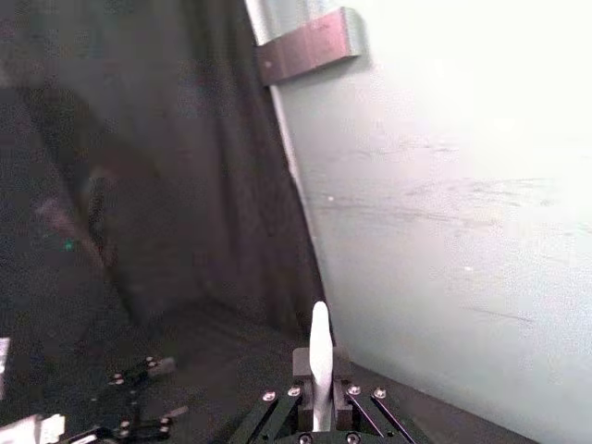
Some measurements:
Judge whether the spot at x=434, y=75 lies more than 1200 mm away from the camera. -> no
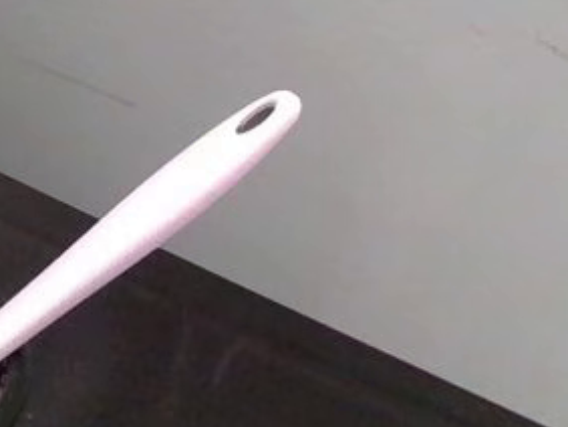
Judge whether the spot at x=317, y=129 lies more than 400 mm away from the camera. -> yes
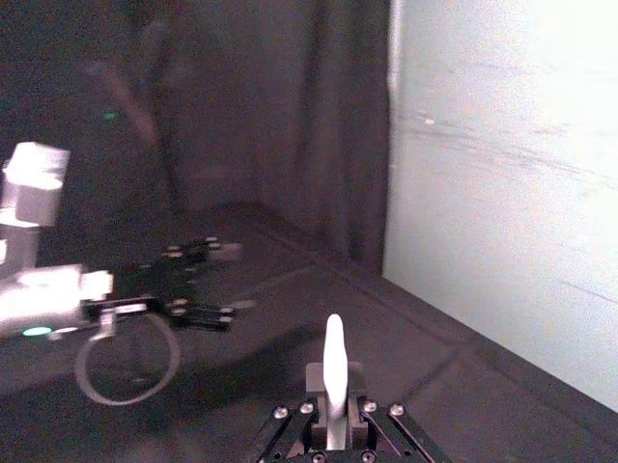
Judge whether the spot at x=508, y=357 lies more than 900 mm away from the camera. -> no
